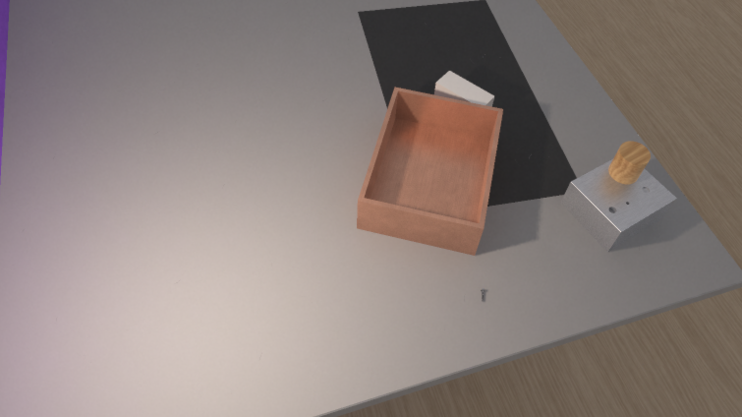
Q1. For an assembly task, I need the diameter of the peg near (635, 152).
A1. 5 cm

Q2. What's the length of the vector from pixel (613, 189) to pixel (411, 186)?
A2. 35 cm

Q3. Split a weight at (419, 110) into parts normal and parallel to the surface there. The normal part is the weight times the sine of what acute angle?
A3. 0 deg

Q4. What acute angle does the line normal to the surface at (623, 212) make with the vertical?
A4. 0 deg

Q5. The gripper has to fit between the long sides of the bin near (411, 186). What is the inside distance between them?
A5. 19 cm

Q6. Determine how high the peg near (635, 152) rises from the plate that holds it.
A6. 5 cm

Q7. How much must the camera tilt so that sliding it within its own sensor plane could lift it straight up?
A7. 55 deg

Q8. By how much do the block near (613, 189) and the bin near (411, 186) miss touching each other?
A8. 13 cm

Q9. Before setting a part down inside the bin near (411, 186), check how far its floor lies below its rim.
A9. 7 cm

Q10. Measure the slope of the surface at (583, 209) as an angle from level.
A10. 90 deg

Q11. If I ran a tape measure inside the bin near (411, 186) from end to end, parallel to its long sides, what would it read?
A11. 25 cm

